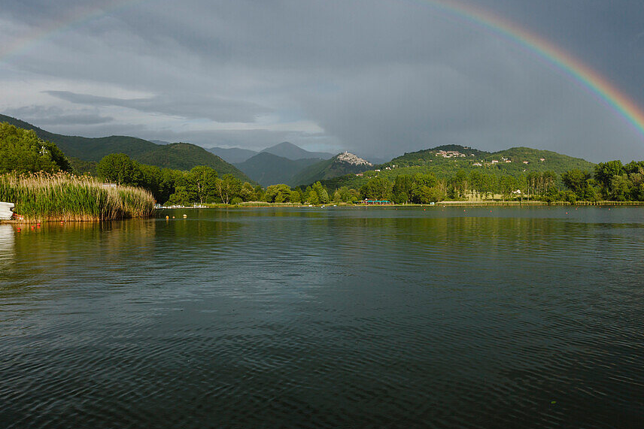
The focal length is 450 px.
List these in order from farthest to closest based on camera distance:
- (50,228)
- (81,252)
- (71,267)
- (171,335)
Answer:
1. (50,228)
2. (81,252)
3. (71,267)
4. (171,335)

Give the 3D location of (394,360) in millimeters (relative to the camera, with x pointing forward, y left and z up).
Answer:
(11119, -1801, -3592)

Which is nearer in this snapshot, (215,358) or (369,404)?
(369,404)

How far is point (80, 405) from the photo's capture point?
9.08 metres

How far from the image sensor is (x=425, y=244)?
40.1 m

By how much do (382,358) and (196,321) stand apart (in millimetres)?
6737

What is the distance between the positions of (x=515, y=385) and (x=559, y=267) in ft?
60.7

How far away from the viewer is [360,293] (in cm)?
1933

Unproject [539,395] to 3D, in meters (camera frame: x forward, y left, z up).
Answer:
(8.98, -4.41, -3.69)

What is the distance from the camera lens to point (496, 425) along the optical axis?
7.83m

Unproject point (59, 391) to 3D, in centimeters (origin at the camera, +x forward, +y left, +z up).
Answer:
(980, 536, -364)

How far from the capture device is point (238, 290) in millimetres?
20339

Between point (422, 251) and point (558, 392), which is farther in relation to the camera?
point (422, 251)

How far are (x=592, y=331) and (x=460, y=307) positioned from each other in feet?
14.4

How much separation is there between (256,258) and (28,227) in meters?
42.4

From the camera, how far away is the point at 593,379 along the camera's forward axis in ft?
31.9

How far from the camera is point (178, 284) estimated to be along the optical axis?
2187 centimetres

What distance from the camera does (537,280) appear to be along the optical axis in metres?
21.5

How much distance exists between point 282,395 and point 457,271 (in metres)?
17.5

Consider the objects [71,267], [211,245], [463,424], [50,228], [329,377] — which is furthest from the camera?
[50,228]

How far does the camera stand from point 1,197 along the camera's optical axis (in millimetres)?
64309

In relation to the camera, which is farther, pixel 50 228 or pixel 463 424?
pixel 50 228

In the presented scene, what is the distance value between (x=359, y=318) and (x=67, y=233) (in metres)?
46.0
